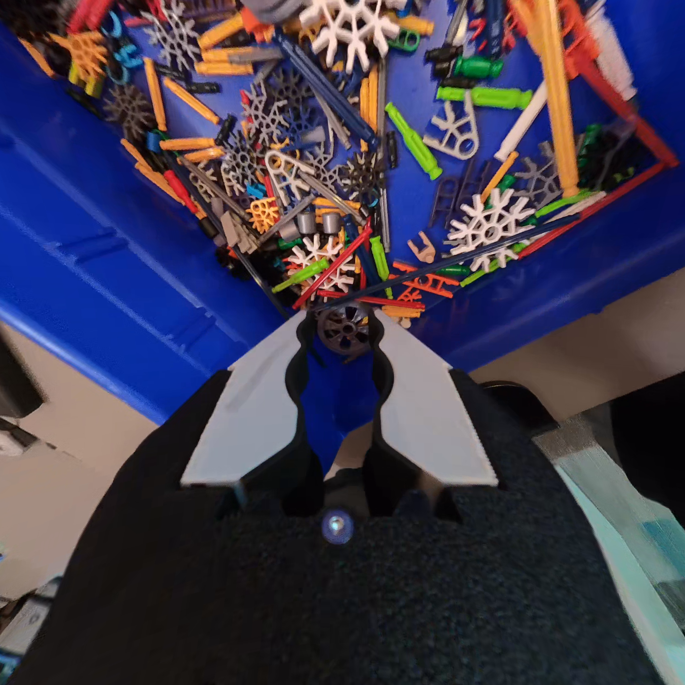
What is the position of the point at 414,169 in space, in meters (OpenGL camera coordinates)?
(0.035, 0.083, -0.138)

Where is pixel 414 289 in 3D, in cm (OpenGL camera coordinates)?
(4.2, 3.1, -17.0)

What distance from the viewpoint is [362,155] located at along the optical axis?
13.5cm

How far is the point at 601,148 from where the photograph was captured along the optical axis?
11.8cm

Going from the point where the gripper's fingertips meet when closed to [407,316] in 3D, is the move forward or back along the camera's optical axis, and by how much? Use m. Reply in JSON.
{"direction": "forward", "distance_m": 0.023}

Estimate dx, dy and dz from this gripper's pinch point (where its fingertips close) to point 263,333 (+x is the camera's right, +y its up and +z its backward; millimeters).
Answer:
(-44, -10, -7)

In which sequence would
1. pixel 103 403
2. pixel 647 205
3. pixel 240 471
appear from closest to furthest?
pixel 240 471, pixel 647 205, pixel 103 403

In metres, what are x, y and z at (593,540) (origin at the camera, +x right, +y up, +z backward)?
(0.046, -0.037, -0.053)

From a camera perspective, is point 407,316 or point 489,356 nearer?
point 489,356

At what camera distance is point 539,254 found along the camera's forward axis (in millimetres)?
139

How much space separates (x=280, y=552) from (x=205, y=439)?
0.04 metres

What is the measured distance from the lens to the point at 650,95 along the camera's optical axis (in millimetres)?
110

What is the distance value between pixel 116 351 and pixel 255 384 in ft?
0.18

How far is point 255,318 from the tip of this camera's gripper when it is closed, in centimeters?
4.8

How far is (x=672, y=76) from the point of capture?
10.0 cm

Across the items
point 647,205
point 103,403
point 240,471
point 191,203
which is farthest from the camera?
point 103,403

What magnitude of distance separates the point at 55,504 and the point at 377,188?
40.72 inches

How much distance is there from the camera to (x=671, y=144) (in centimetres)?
11.4

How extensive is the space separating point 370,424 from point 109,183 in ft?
0.71

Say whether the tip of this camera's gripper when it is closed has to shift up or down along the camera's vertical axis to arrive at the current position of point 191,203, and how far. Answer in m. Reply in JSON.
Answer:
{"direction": "up", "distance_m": 0.058}

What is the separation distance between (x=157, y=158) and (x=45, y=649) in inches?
7.03

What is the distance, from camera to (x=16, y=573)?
3.673 feet

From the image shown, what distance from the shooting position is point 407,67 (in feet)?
0.39

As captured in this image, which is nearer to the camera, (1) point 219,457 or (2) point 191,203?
(1) point 219,457

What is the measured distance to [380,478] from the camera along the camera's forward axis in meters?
0.08

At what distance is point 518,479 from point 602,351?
0.563 ft

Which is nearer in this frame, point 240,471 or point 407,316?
point 240,471
